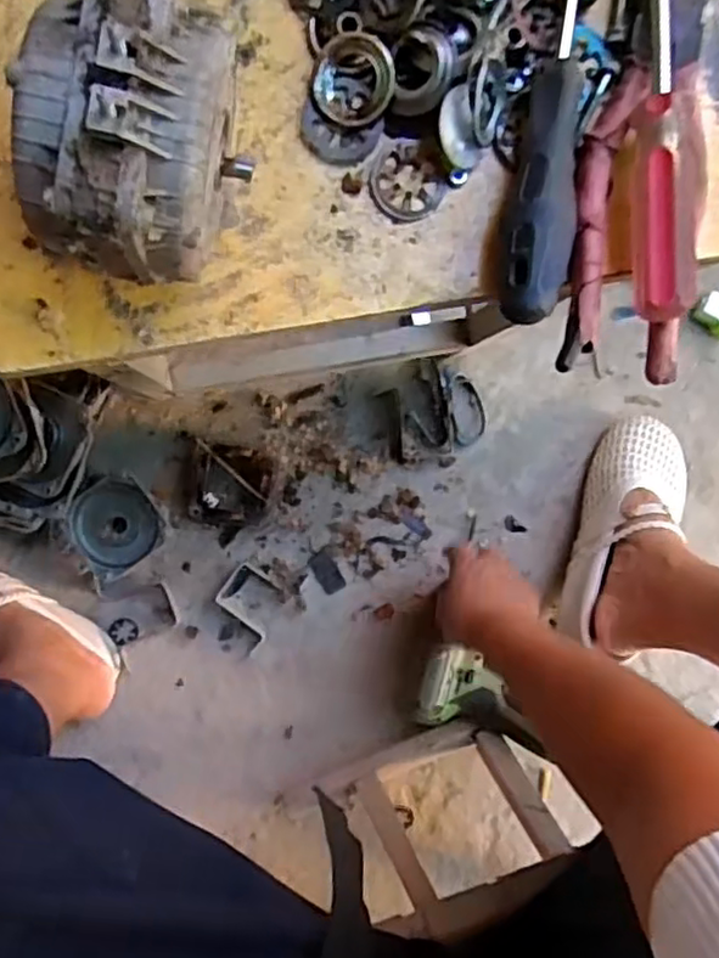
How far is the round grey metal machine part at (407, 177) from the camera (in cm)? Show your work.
Endpoints: (406, 140), (406, 224)
Physical size ≈ 3.5 cm
Size in pixels = 224 − 140 = 84 px
Focal length ≈ 770 px
Distance = focal length × physical size / size in pixels = 770 × 3.5 / 84 = 32.1 cm
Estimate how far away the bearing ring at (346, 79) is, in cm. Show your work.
Endpoints: (353, 31), (353, 129)
Physical size ≈ 3.9 cm
Size in pixels = 129 − 31 = 98 px
Distance = focal length × physical size / size in pixels = 770 × 3.9 / 98 = 30.6 cm
